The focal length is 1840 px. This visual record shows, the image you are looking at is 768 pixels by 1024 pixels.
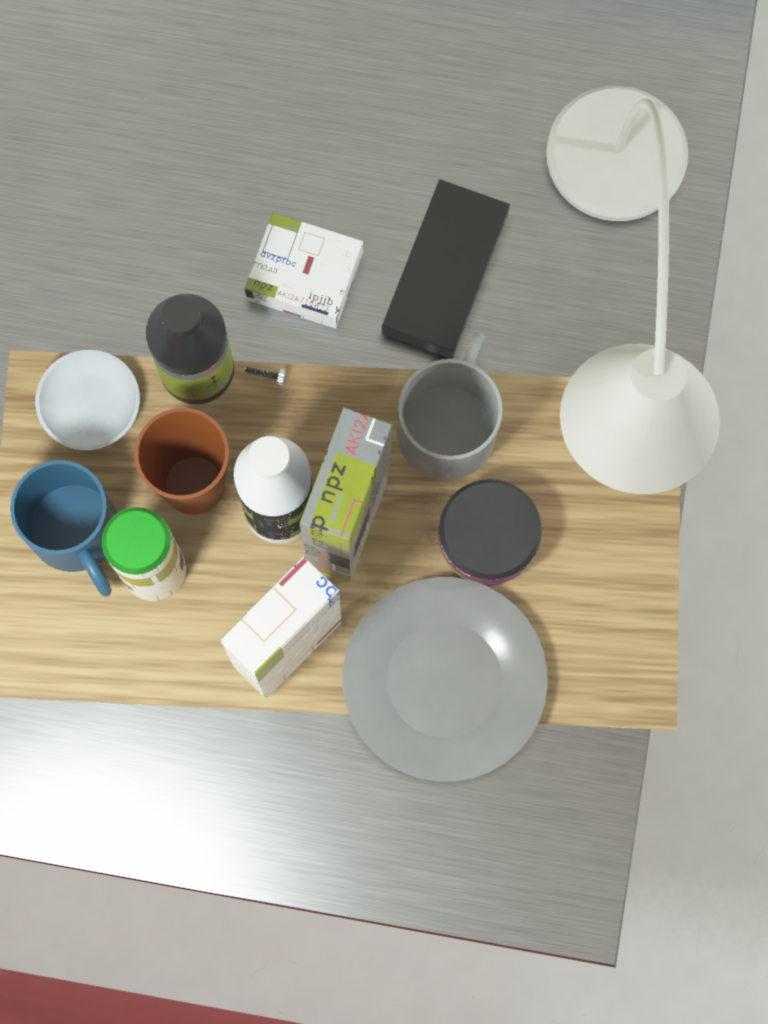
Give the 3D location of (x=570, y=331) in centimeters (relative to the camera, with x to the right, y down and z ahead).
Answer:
(16.1, -15.6, 158.6)

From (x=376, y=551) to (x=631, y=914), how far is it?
0.90 meters

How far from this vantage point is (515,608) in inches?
59.84

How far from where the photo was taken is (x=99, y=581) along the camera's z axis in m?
1.47

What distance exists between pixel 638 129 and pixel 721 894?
41.34 inches

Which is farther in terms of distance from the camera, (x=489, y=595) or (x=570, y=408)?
(x=489, y=595)

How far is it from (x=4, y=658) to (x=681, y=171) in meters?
0.71

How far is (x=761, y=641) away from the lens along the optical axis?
2319 mm

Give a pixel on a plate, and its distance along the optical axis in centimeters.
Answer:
(444, 679), 151.7 centimeters

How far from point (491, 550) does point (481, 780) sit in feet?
0.62

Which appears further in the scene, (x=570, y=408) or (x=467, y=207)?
(x=467, y=207)

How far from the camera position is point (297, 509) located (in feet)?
4.73

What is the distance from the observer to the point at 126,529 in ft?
4.62

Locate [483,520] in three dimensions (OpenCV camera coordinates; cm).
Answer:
(8.2, 0.7, 151.4)

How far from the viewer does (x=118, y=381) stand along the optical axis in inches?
61.56

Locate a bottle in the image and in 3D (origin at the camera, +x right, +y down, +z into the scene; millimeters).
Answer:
(190, 348), at (-153, -129, 1451)

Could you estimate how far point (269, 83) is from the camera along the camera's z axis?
1.63 meters

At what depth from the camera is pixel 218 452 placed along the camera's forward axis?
4.924 feet

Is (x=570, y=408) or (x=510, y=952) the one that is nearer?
(x=570, y=408)
